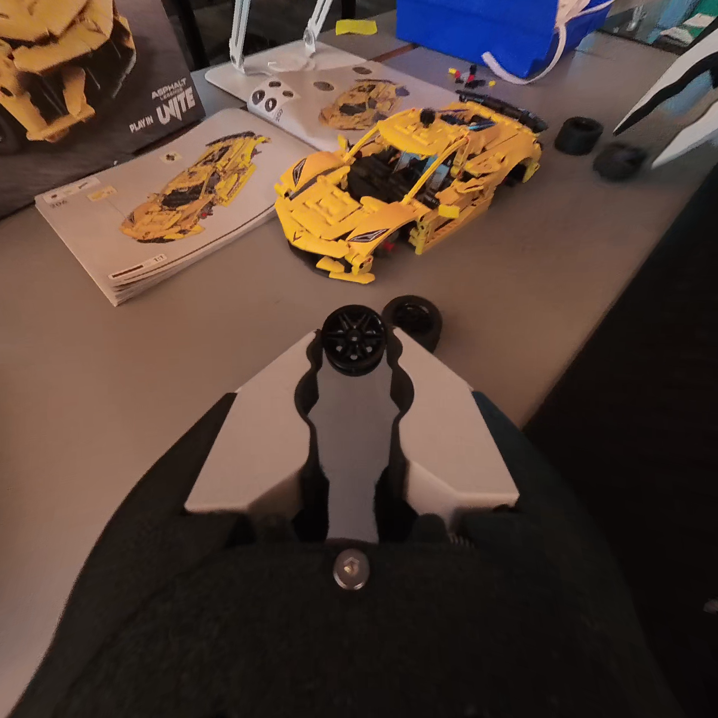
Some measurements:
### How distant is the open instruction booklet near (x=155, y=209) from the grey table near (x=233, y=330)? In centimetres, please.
17.7 centimetres

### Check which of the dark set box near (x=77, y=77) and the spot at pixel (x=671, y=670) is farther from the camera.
the dark set box near (x=77, y=77)

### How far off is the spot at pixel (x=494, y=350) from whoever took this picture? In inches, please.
9.0 inches

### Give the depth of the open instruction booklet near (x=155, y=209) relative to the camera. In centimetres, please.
30.3 centimetres

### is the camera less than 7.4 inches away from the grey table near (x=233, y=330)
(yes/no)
no

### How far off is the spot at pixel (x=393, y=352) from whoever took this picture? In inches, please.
5.1 inches

